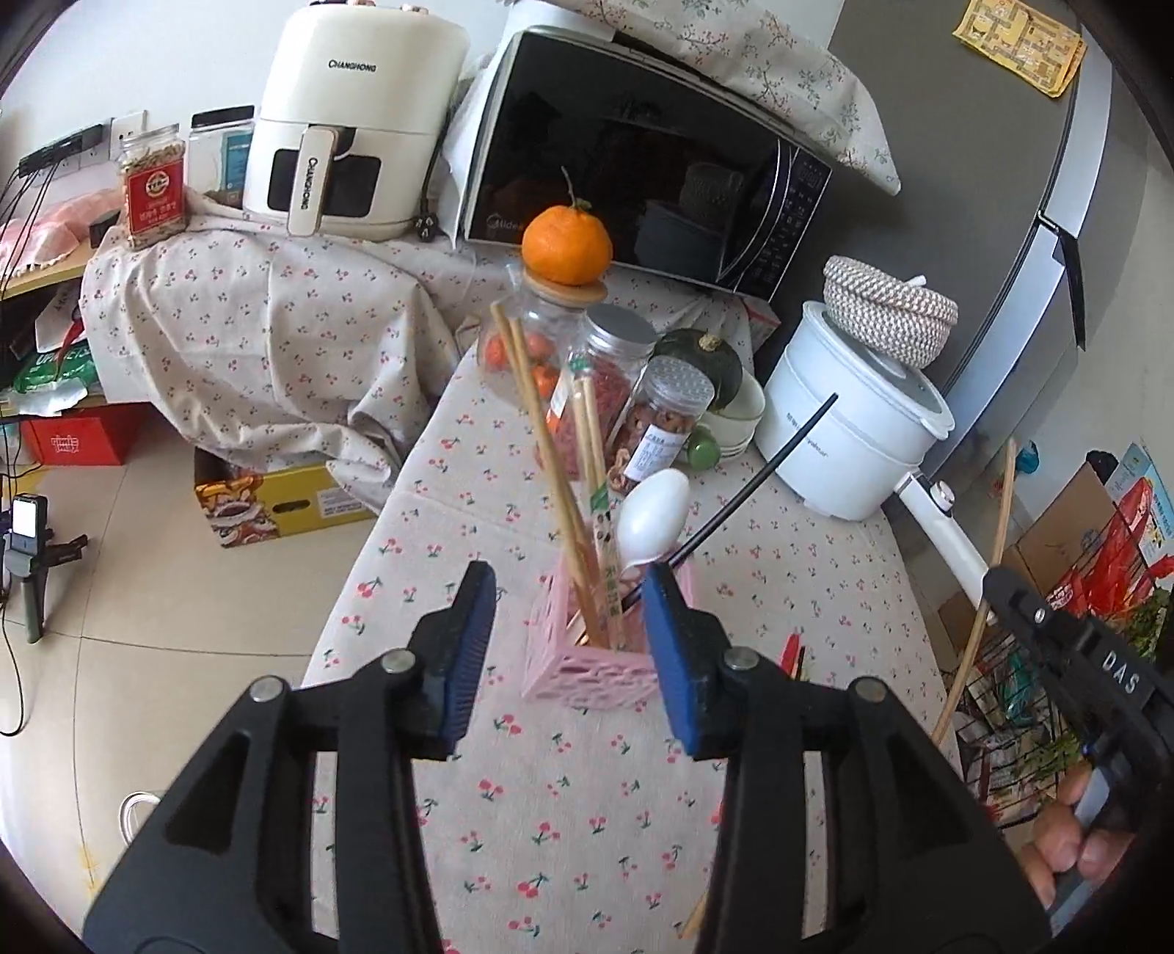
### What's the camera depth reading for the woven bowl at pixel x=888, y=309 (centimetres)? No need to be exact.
Approximately 36 centimetres.

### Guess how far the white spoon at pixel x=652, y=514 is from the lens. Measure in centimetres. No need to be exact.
Approximately 23 centimetres.

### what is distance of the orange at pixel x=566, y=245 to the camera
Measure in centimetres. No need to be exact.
Approximately 35 centimetres.

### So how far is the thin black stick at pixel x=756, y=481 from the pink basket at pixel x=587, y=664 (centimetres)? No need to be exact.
Approximately 13 centimetres.

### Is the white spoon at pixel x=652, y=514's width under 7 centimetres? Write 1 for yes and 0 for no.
1

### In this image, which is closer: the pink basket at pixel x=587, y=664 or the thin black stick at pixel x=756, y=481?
The pink basket.

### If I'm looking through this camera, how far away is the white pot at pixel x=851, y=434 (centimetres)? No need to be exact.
Approximately 39 centimetres.

